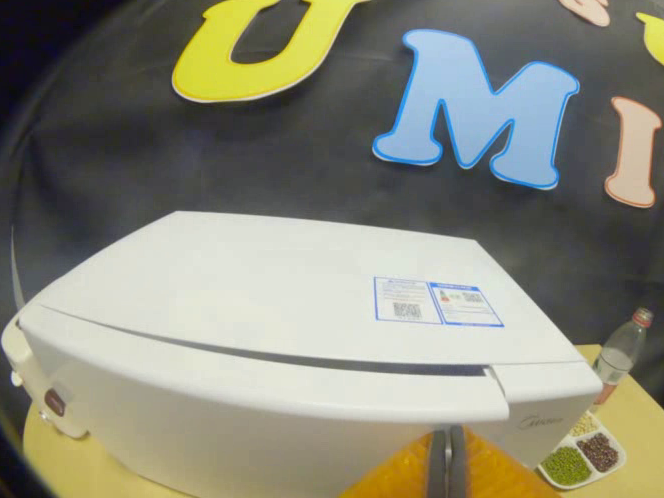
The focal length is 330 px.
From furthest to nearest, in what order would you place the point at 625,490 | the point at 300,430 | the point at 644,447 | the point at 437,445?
1. the point at 644,447
2. the point at 625,490
3. the point at 300,430
4. the point at 437,445

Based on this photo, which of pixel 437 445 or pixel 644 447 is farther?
pixel 644 447

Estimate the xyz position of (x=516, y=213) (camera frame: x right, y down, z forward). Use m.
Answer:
(0.327, -0.083, 0.508)

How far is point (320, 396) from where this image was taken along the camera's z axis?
0.132 metres

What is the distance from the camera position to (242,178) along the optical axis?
1.678 feet

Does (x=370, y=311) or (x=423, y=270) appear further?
(x=423, y=270)

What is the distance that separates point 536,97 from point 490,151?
163 mm

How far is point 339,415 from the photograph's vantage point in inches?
4.97

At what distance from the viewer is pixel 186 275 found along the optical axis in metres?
0.237

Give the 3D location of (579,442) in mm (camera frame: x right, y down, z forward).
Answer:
(331, 318, 273)

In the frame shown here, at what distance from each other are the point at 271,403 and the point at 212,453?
87 mm

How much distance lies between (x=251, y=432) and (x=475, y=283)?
22.0 cm

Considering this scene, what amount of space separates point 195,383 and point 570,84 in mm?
730

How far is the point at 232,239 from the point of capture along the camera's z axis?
318 millimetres

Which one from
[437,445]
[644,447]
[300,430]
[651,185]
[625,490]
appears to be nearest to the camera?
[437,445]

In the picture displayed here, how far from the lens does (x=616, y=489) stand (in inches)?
6.98

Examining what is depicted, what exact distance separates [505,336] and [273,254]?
0.678ft

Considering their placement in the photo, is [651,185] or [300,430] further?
[651,185]

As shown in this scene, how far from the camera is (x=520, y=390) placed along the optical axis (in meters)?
0.130

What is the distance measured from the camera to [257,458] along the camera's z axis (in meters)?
0.150

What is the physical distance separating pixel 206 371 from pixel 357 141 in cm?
44.9

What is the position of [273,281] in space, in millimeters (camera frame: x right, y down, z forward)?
(-45, 26, 237)

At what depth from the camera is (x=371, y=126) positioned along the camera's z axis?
1.602 feet
